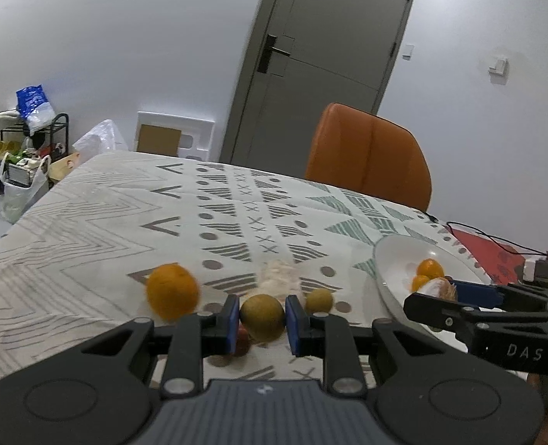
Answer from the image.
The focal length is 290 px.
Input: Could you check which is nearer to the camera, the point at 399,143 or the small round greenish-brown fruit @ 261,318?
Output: The small round greenish-brown fruit @ 261,318.
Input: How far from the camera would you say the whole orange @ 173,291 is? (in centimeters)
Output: About 18.8 cm.
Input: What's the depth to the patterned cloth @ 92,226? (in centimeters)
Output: About 25.7 cm.
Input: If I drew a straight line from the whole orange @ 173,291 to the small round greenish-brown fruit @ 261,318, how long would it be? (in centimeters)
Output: About 8.7 cm.
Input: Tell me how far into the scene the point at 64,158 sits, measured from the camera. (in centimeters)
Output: About 131.6 cm.
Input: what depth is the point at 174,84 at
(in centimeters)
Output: About 141.6 cm.
